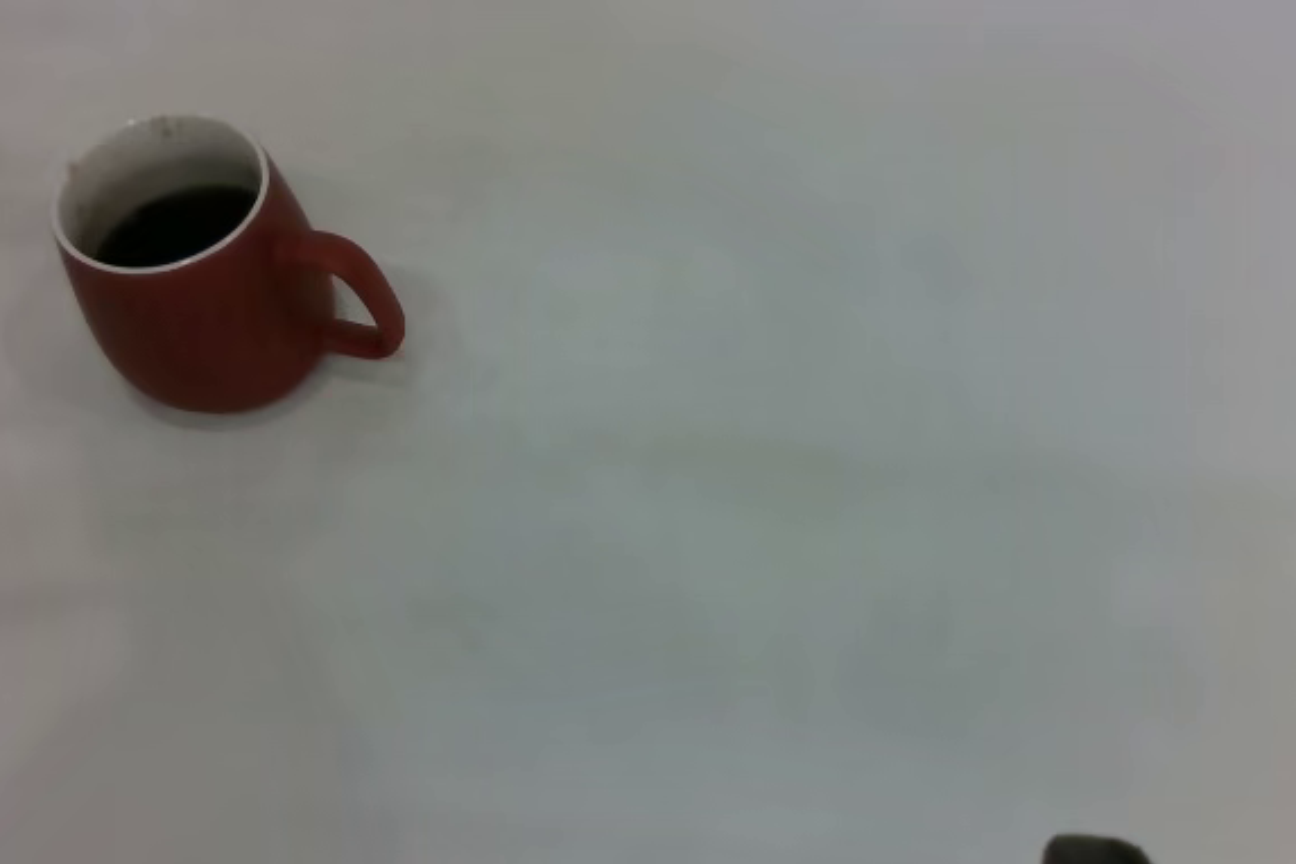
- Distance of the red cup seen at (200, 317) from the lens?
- That's 521 mm.
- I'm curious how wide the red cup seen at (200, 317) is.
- 95 mm, roughly.
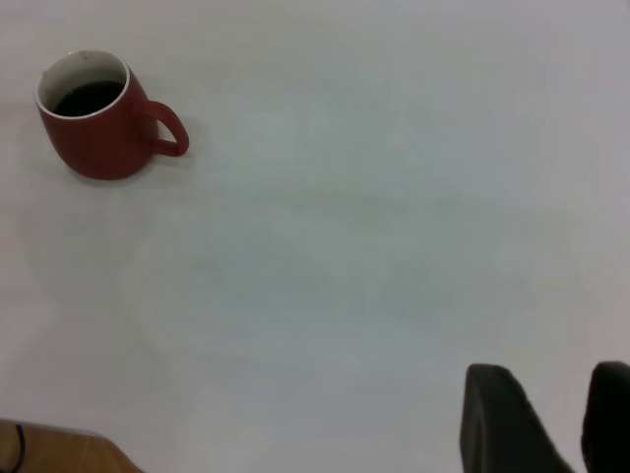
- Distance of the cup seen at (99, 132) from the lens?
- That's 515 mm.
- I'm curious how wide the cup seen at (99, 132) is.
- 95 mm, roughly.
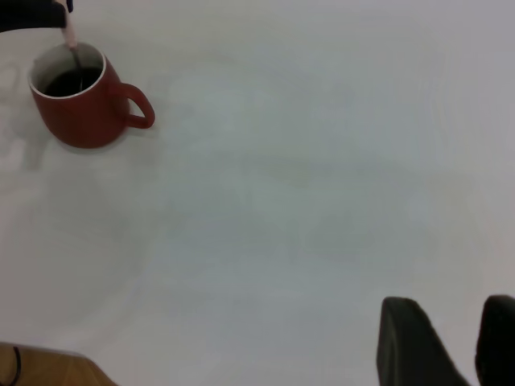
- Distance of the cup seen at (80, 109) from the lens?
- That's 517 mm.
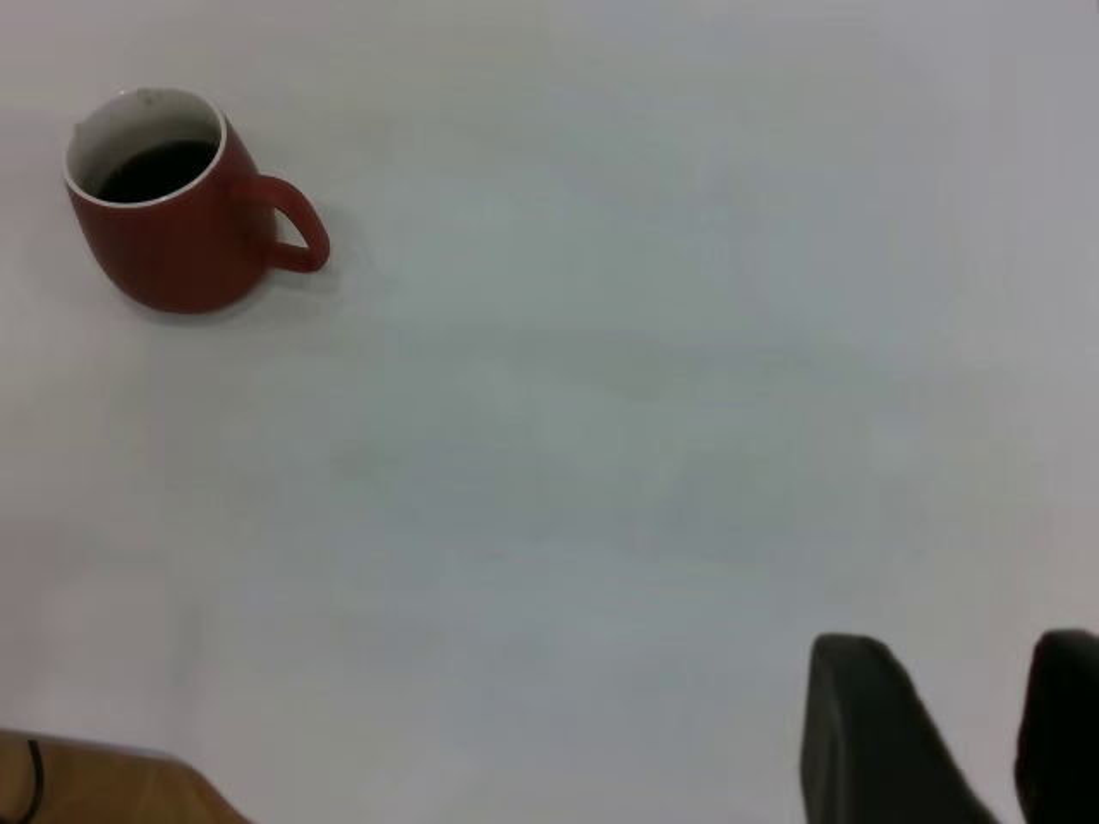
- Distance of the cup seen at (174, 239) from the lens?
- That's 520 mm.
